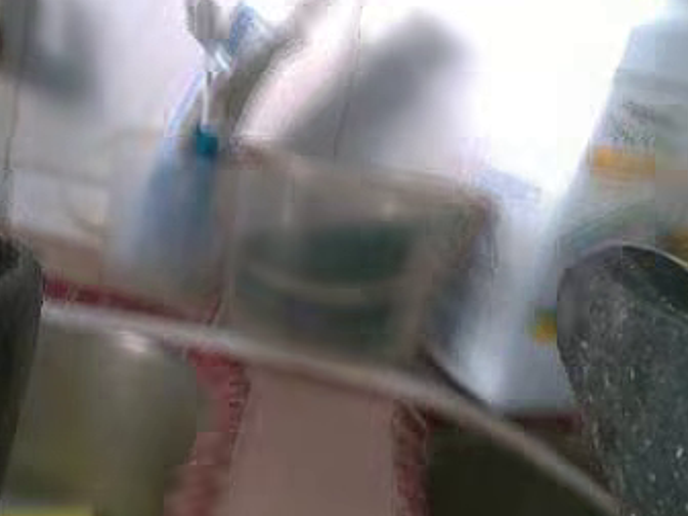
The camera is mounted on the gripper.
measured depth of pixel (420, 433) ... 0.385 m
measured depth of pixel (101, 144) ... 0.476 m
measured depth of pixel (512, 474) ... 0.418 m
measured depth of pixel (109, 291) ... 0.432 m
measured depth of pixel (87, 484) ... 0.433 m
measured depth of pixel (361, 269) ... 0.374 m
